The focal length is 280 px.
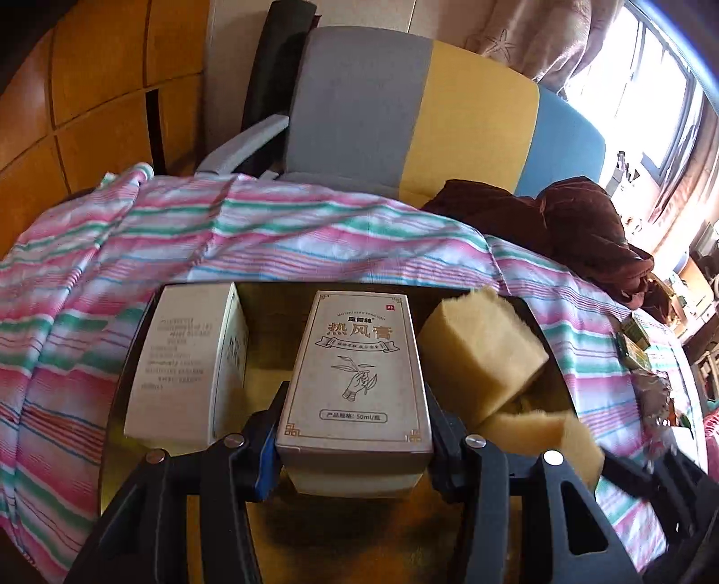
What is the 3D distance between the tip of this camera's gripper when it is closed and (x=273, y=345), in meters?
0.084

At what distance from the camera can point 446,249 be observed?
0.948 ft

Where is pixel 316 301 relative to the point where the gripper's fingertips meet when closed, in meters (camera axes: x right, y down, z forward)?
(-0.019, -0.041, 0.012)

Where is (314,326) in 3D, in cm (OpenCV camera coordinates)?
(-1.8, 0.6, 12.7)

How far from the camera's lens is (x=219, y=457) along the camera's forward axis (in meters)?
0.066

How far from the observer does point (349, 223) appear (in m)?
0.288

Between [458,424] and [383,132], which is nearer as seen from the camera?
[458,424]

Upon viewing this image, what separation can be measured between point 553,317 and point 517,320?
14.9cm

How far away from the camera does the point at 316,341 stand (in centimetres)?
11.8

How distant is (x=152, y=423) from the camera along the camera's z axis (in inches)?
3.80

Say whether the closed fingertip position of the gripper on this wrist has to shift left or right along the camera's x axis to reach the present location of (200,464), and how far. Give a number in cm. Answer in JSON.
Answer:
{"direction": "left", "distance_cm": 4.7}

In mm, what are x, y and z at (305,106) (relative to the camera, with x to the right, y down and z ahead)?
(-144, -624, 652)

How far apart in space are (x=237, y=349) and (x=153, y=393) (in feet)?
0.204

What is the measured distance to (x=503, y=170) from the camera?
2.302 feet

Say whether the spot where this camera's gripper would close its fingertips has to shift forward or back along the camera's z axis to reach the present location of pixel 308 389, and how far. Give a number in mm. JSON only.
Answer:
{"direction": "back", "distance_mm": 33}

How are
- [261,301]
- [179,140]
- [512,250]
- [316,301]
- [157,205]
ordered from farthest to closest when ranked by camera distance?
[179,140], [512,250], [157,205], [261,301], [316,301]

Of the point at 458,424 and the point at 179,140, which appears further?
the point at 179,140

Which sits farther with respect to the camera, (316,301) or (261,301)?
(261,301)

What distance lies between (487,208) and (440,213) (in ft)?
0.366

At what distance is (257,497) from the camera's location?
2.41 inches

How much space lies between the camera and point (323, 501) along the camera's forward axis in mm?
125

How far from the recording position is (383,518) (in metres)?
0.124

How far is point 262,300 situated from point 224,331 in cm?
4.3

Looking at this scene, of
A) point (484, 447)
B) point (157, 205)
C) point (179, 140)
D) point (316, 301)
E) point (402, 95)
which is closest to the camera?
point (484, 447)

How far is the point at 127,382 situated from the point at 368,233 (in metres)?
0.255

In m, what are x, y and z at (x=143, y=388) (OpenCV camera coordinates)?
(-0.106, 0.037, 0.106)

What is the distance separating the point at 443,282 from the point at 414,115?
678mm
